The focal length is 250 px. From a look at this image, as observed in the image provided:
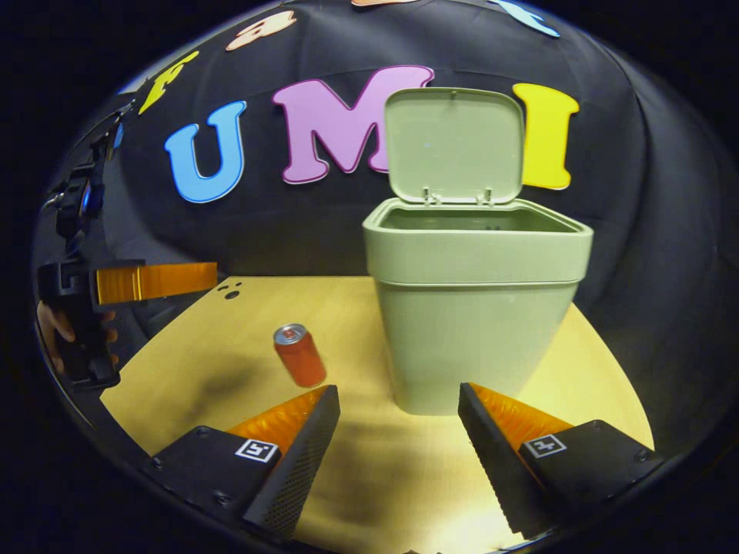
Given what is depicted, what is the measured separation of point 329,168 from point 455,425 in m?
0.59

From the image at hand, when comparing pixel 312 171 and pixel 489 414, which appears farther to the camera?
pixel 312 171

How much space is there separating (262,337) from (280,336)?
8.83 inches

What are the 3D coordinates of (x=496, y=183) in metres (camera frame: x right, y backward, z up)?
(0.172, -0.288, 0.151)

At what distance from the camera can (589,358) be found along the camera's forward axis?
282 millimetres

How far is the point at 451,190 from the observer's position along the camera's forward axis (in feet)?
1.02

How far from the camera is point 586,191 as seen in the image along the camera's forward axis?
1.236 feet

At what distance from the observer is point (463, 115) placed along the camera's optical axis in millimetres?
243

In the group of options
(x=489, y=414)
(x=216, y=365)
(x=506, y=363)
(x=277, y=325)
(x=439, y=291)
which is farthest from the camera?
(x=277, y=325)

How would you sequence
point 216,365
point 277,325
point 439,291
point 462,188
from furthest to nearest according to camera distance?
1. point 277,325
2. point 216,365
3. point 462,188
4. point 439,291

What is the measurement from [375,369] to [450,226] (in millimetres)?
294

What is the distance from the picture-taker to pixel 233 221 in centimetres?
64.0

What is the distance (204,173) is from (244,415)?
0.67 metres

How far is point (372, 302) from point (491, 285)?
0.45 meters

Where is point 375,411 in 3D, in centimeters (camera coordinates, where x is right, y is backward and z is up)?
(0.4, -30.8, -22.0)

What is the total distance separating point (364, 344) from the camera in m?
0.47

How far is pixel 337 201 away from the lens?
21.82 inches

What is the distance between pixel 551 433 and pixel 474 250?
133 mm

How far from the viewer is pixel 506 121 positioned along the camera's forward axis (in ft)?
0.75

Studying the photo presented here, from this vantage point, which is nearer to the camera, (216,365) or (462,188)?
(462,188)

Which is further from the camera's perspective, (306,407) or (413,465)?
(413,465)

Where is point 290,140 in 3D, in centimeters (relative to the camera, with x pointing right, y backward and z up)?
(-18.7, -45.8, 34.9)

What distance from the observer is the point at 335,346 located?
1.541ft
